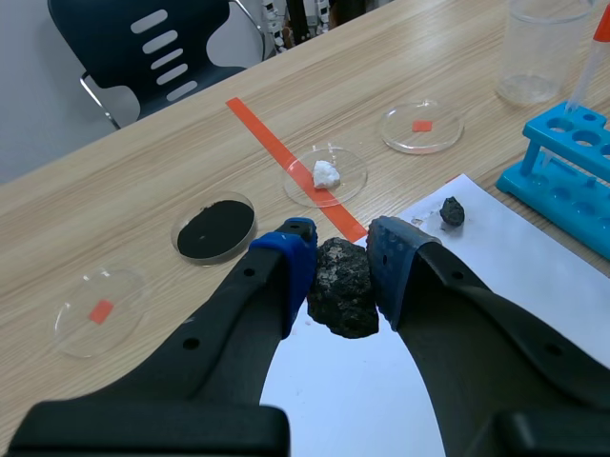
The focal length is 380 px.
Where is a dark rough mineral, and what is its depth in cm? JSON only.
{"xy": [339, 297], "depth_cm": 13.8}
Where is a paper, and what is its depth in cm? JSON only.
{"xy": [353, 395], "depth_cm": 26.2}
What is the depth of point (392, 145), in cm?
41.4
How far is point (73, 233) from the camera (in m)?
0.422
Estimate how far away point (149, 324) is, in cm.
32.9
